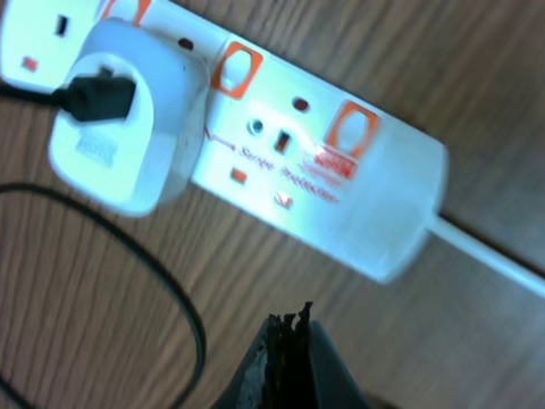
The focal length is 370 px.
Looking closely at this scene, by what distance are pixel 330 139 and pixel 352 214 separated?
1.29 inches

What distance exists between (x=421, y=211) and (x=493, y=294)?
2.81 inches

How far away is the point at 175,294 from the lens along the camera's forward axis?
217mm

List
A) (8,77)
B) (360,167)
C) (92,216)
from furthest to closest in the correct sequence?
(92,216), (8,77), (360,167)

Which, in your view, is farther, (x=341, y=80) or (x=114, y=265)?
(x=114, y=265)

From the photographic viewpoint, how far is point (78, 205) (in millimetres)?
218

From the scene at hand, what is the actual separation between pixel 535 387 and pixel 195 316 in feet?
0.623

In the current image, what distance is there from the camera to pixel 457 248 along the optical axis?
0.175 metres

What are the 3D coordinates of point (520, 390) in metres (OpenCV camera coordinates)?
(0.133, 0.099, 0.186)

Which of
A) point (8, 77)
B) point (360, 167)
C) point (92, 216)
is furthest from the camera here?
point (92, 216)

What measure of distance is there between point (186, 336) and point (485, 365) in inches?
6.65

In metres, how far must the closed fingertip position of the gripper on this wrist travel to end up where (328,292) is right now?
0.106

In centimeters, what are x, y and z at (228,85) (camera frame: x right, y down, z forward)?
(-1.8, -4.9, 15.2)

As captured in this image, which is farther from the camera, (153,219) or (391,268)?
(153,219)

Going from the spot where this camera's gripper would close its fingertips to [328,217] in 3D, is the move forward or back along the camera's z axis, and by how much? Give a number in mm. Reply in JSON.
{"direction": "forward", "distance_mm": 63}

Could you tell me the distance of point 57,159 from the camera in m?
0.145

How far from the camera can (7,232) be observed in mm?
236

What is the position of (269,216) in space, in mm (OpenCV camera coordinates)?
(-1, 5, 164)

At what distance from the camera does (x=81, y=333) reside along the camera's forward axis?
0.244 meters

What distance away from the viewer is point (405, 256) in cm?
15.5

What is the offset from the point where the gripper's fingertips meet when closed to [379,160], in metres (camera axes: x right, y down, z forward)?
(0.036, -0.052, 0.052)

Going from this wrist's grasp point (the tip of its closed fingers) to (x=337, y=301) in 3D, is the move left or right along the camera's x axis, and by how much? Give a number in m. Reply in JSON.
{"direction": "right", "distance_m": 0.028}

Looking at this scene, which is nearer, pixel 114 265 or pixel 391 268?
pixel 391 268

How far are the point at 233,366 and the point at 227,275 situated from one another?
0.060 m

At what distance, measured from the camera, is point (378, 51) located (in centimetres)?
16.0

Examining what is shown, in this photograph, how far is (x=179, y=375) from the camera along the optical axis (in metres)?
0.235

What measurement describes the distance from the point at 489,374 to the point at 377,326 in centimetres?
6.5
